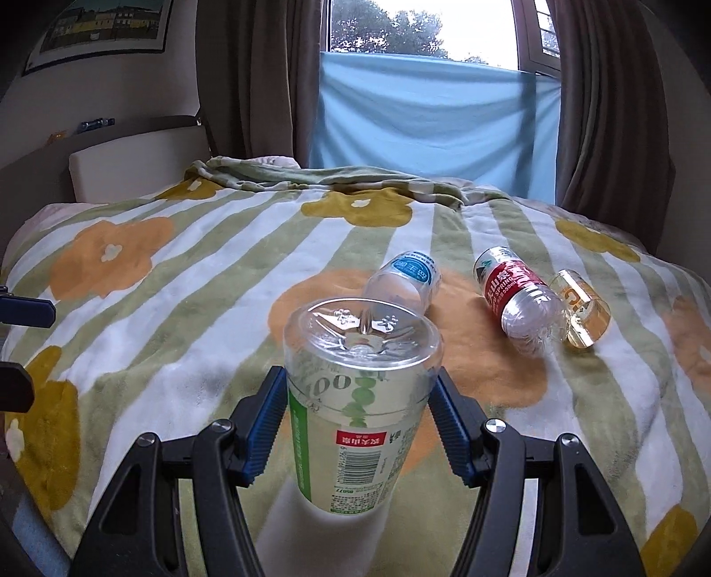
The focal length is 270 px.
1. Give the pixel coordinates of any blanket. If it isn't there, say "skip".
(x=177, y=320)
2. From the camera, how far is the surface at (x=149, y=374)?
18.0 cm
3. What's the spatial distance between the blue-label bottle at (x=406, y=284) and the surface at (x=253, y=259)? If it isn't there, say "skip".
25.4 cm
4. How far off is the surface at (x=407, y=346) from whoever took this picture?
9.3 cm
